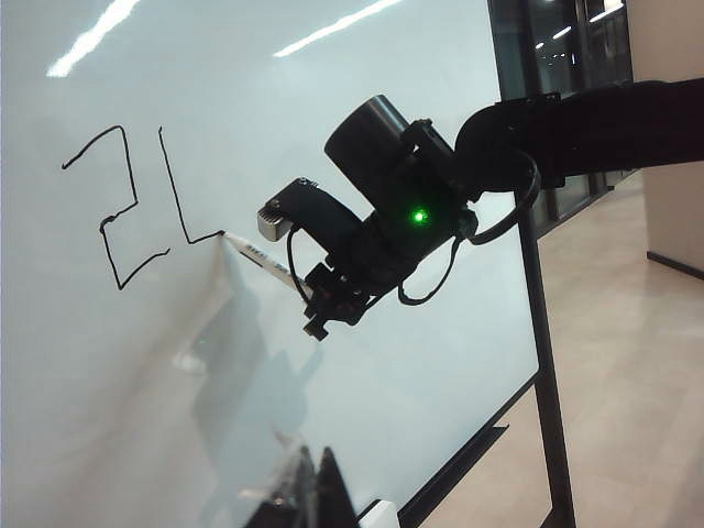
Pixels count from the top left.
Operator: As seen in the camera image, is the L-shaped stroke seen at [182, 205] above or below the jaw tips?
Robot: Above.
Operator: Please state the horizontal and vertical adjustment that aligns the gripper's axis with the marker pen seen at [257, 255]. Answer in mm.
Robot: Left by 104 mm, down by 168 mm.
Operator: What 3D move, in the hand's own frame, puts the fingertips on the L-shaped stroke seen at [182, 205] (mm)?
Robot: Left by 166 mm, down by 102 mm, forward by 381 mm.
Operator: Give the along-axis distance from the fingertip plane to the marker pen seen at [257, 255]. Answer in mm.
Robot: ~402 mm.
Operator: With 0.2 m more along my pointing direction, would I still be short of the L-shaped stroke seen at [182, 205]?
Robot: Yep.
